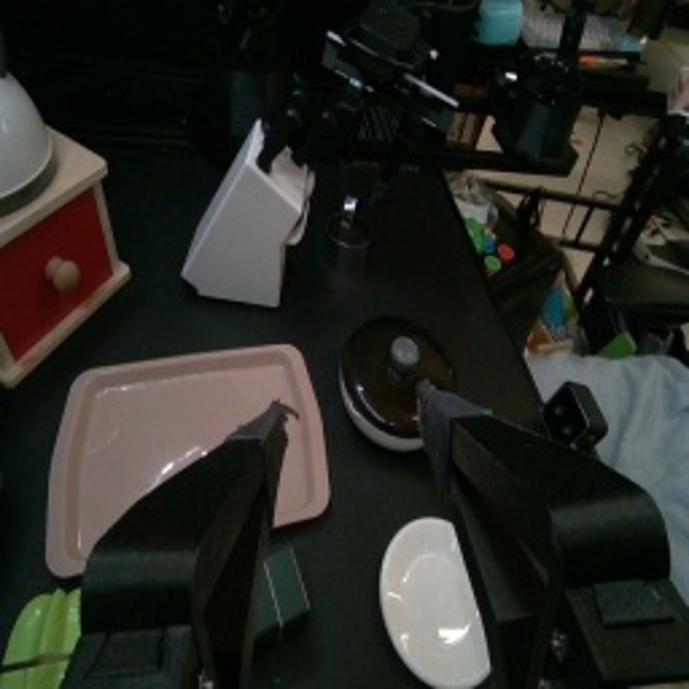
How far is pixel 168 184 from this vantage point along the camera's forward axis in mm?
592

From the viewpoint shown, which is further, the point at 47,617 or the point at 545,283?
the point at 545,283

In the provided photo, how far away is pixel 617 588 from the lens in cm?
7.1

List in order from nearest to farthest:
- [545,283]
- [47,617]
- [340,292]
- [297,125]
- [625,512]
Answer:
[625,512] < [47,617] < [297,125] < [340,292] < [545,283]

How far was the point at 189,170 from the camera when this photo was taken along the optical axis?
61.5cm

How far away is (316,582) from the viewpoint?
0.338m

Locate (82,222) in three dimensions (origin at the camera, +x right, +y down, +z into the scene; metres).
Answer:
(-0.260, -0.093, 0.412)

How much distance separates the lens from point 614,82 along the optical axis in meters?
0.746

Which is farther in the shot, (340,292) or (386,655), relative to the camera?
(340,292)

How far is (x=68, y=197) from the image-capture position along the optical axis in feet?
1.264

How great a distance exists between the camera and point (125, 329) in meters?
0.448

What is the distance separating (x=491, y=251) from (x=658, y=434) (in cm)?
41.3

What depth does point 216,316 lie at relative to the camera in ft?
1.561

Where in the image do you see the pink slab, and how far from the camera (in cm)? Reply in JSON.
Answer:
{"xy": [176, 445], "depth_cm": 38.3}

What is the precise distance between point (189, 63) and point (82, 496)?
2.019 ft

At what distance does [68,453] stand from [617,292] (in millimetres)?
811

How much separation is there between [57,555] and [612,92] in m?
0.948

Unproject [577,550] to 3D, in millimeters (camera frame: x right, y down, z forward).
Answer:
(39, 26, 71)
